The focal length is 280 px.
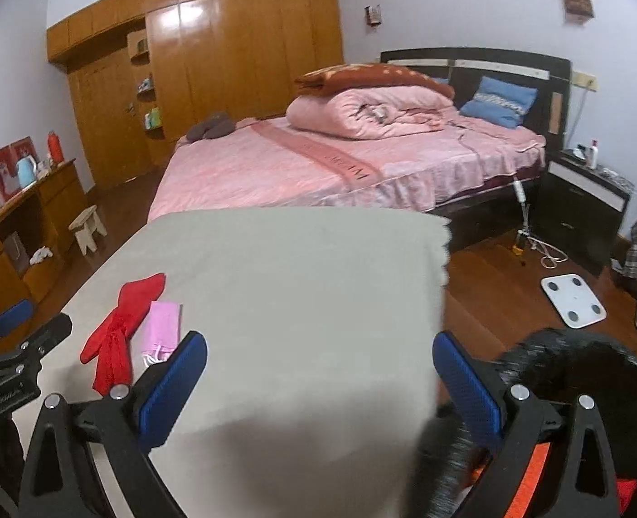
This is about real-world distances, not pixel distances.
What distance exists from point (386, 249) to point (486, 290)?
0.80 metres

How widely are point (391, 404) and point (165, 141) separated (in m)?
3.51

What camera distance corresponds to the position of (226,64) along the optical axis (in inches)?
94.84

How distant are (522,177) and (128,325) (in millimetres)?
1590

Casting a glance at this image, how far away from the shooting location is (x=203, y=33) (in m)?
2.08

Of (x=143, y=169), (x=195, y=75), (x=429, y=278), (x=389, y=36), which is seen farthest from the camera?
(x=143, y=169)

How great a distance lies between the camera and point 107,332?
264mm

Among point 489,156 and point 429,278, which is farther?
point 489,156

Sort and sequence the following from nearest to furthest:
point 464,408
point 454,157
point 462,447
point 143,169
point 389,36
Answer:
point 464,408, point 462,447, point 454,157, point 389,36, point 143,169

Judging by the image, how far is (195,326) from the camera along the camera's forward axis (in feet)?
0.95

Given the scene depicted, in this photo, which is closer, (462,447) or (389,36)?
(462,447)

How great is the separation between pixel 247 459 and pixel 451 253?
1159 millimetres

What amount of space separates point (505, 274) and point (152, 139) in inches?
141.31

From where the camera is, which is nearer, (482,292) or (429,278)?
(429,278)

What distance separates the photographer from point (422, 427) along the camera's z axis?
181 mm

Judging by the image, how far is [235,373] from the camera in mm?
239

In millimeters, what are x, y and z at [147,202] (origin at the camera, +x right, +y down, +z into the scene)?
(-1609, -532, 2213)

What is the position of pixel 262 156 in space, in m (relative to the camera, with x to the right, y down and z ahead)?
(-0.221, -0.403, 1.026)

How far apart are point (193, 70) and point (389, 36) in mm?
2083

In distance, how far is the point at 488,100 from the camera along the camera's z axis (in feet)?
4.04

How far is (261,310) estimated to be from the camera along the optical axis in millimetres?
304

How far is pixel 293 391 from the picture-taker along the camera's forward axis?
0.22 m

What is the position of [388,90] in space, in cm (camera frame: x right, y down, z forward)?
(30.0, -72.5, 101.6)
